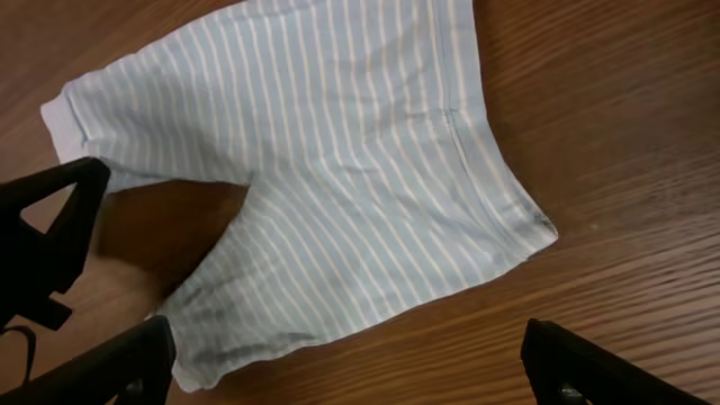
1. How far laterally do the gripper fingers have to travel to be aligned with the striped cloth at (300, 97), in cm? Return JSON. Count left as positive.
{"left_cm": 3.6}
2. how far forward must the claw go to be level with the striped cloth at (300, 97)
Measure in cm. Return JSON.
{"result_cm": 16.2}
